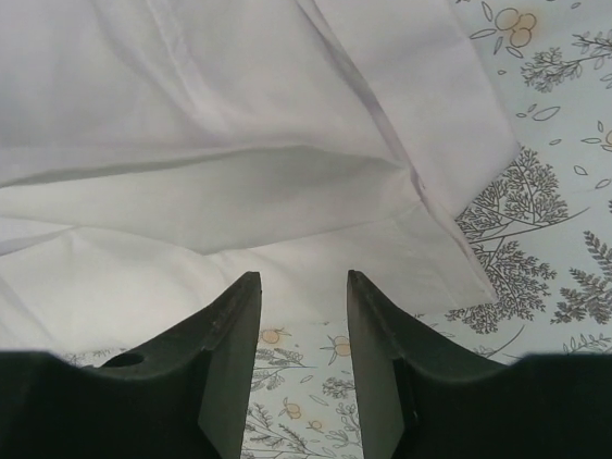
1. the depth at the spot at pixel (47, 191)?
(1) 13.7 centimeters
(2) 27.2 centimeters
(2) 27.2 centimeters
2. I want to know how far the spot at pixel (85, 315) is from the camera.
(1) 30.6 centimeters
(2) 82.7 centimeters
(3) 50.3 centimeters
(1) 30.6 centimeters
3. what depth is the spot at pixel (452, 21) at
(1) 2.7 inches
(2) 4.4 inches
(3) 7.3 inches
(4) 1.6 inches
(3) 7.3 inches
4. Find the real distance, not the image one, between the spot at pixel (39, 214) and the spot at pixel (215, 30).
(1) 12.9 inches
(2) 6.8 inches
(2) 6.8 inches
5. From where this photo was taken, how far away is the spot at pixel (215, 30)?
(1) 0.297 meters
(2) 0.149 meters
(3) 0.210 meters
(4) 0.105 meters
(3) 0.210 meters
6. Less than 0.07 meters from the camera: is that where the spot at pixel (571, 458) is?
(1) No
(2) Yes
(2) Yes
